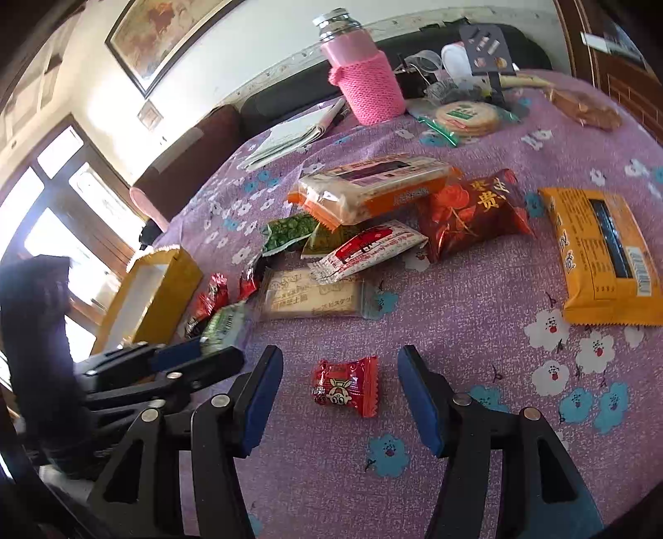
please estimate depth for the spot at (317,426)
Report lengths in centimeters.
It's about 12.2 cm away.
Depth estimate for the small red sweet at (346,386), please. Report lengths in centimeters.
It's about 12.0 cm away.
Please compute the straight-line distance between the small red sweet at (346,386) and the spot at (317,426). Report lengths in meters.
About 0.030 m.
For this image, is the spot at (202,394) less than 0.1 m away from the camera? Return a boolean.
False
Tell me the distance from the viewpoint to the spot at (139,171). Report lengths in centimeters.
216.7 cm.
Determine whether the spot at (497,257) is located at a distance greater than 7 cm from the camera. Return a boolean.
True
